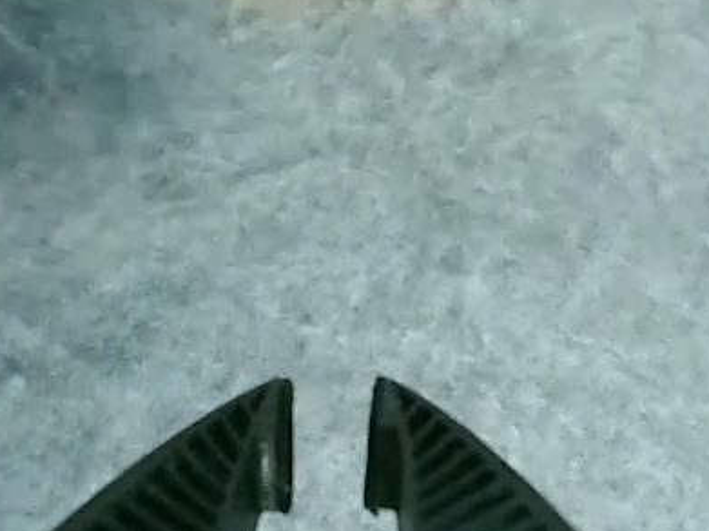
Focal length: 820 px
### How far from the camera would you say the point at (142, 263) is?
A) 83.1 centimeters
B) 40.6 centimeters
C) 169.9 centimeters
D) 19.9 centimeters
D

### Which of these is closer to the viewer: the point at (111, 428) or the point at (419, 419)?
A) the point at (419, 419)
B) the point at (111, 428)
A

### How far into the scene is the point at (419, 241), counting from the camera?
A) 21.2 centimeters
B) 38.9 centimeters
A

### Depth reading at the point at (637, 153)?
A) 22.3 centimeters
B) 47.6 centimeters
A

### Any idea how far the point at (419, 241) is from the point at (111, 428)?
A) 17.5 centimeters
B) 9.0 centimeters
B

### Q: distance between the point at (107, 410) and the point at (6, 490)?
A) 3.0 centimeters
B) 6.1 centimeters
A

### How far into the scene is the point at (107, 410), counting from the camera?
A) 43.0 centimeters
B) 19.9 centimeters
B

